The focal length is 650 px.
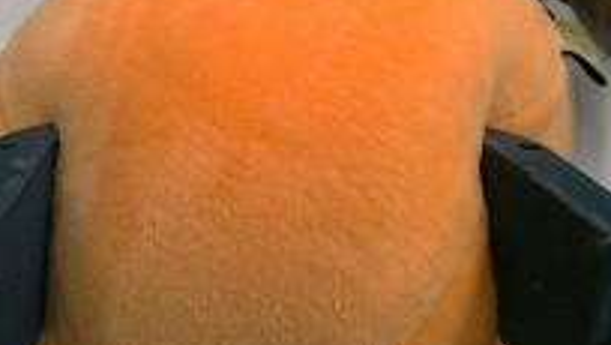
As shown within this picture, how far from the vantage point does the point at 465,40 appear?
0.090 meters

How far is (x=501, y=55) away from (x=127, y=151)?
0.176ft

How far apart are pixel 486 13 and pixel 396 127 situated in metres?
0.025

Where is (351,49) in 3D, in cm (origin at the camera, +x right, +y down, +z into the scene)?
(0.6, -1.6, 8.3)

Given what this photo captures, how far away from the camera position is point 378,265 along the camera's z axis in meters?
0.075

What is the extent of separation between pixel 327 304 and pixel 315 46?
0.032 meters

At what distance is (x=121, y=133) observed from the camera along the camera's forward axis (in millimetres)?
79

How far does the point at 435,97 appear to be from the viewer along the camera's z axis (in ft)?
0.276

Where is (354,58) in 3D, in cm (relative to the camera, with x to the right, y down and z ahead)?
(0.6, -1.4, 8.3)

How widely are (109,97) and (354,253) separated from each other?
0.036 metres

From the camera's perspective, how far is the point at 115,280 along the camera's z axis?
0.243 feet

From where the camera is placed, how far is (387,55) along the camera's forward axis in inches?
3.31

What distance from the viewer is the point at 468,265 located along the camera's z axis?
8.1 cm

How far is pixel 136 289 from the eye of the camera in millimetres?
74

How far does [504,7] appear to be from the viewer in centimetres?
9.6

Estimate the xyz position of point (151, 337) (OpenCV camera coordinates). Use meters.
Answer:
(-0.017, 0.019, 0.073)
